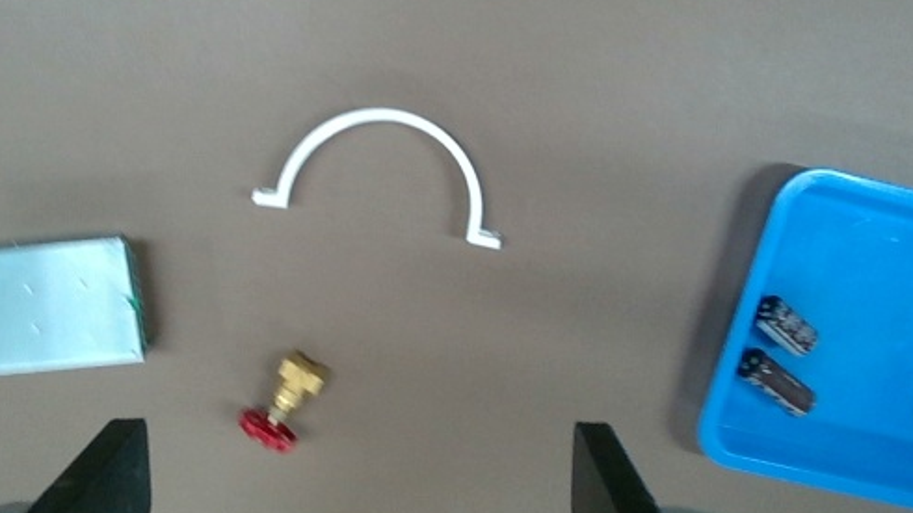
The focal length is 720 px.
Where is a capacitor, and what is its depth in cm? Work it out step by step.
Location: (785, 329)
Opposite edges: (760, 304), (809, 349)
Size in pixels = √((809 − 760)² + (349 − 304)²) = 67 px
Actual size ≈ 5.4 cm
Depth = focal length × actual size / size in pixels = 720 × 5.4 / 67 = 58.0 cm
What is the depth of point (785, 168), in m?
0.595
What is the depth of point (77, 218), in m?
0.588
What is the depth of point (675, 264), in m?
0.606
